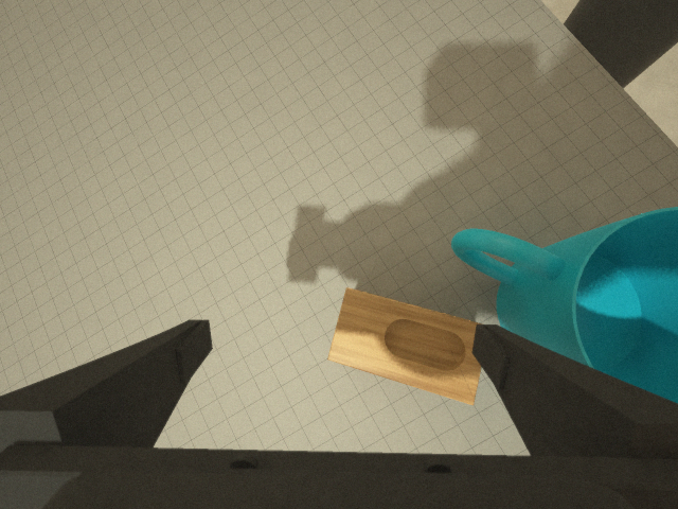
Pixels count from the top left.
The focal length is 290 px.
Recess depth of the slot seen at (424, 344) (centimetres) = 0.6
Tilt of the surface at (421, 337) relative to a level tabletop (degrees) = 0
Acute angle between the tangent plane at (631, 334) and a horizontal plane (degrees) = 1
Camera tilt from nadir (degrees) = 11
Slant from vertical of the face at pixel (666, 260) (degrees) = 2
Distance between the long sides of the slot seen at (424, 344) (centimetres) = 1.8
